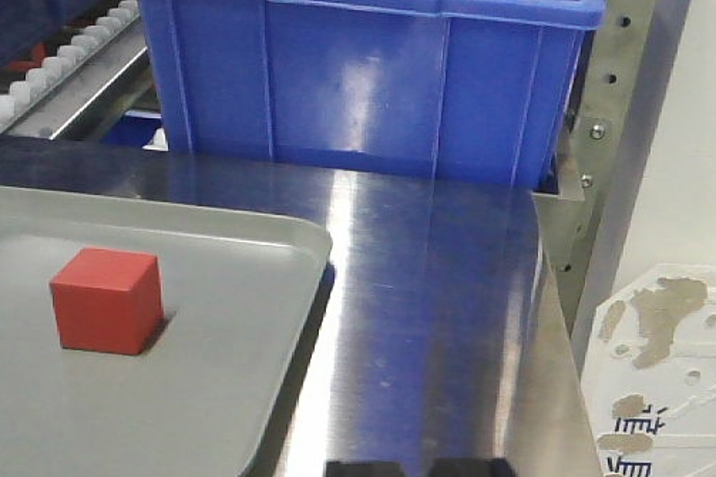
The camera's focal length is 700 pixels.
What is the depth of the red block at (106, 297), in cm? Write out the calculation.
True size ≈ 4.7 cm
Opposite edges: (106, 249), (106, 350)
Size in pixels = 350 - 249 = 101 px
Depth = focal length · true size / size in pixels = 700 · 4.7 / 101 = 32.6 cm
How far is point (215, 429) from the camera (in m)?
0.294
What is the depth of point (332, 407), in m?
0.318
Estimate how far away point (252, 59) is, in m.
0.541
